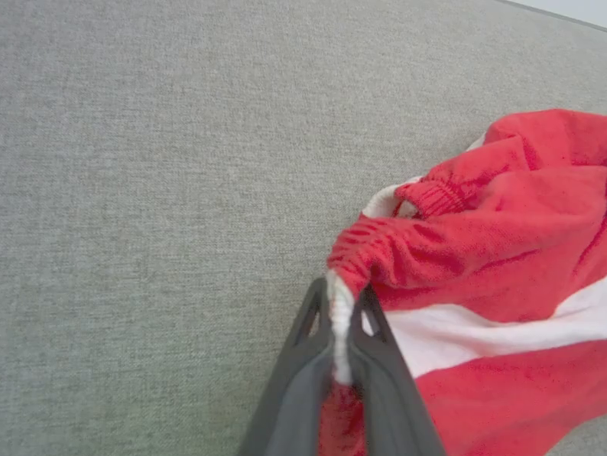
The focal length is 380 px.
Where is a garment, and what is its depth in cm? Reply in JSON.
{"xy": [559, 289], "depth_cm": 14.1}
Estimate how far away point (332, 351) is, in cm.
8.9
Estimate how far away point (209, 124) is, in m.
0.19
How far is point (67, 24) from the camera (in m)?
0.19
